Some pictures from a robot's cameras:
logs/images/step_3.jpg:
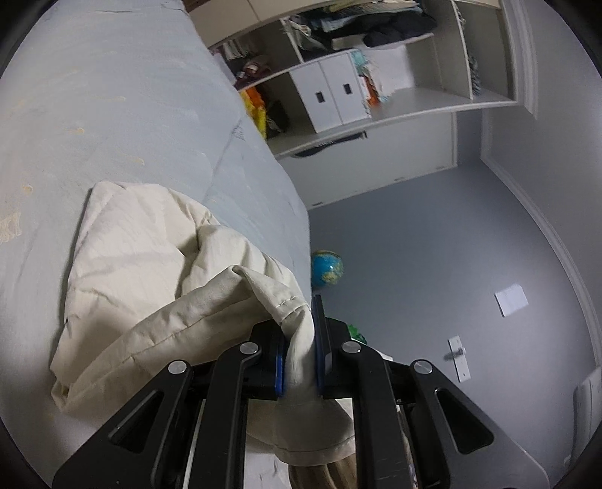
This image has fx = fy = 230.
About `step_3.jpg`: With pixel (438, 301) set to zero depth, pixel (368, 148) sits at 1.5 ft.
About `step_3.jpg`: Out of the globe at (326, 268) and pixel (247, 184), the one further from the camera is the globe at (326, 268).
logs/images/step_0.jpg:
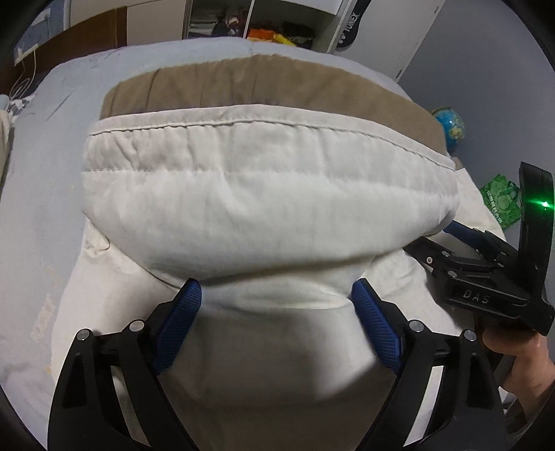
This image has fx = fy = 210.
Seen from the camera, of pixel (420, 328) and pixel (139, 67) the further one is pixel (139, 67).
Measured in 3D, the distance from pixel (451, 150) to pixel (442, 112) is 0.9 ft.
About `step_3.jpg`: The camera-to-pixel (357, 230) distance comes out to 7.2 ft.
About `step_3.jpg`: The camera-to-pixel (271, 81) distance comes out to 4.7 ft.
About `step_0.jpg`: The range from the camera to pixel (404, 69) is 4.6 ft.
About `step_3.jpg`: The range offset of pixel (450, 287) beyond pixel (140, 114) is 4.4 ft.
